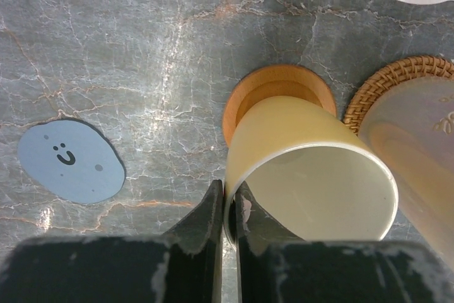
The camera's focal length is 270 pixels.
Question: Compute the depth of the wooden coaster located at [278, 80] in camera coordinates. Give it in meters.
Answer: I'd estimate 0.198 meters.

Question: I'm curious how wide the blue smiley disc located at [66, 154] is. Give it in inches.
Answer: About 3.4 inches, judging by the image.

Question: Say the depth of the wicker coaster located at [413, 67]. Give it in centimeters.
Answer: Approximately 19.4 centimeters.

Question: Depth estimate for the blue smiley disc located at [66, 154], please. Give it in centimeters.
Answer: 23.3 centimeters from the camera.

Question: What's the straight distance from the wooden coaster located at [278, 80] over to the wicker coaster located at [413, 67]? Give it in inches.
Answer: Estimated: 3.8 inches.

